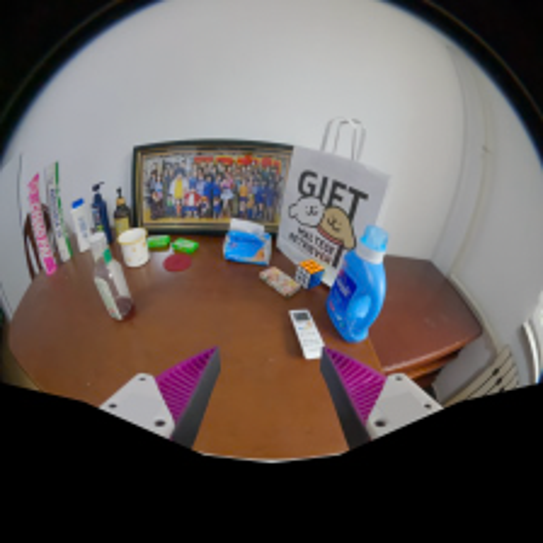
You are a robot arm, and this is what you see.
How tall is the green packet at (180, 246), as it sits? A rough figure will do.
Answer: 23 millimetres
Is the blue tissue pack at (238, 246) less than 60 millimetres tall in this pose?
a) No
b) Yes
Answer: a) No
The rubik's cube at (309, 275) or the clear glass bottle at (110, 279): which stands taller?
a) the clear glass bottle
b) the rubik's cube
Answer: a) the clear glass bottle
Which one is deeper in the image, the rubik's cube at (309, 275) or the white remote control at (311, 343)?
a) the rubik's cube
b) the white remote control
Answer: a) the rubik's cube
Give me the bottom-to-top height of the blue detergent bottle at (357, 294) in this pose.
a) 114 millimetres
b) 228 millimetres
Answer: b) 228 millimetres
